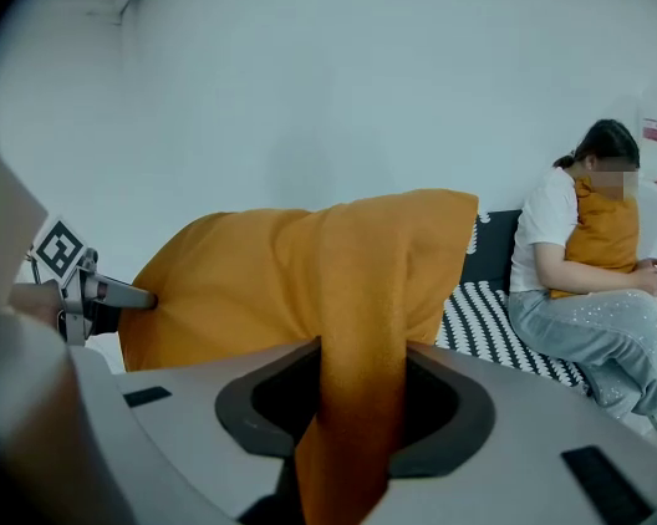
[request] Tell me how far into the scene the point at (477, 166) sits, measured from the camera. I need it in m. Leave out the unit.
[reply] 0.533
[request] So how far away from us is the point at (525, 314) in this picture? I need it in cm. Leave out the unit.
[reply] 40.3
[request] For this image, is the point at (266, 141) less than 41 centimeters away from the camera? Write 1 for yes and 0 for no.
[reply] 0
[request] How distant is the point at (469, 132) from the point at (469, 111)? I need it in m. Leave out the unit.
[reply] 0.081
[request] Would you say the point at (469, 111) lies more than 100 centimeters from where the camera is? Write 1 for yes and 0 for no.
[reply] 0
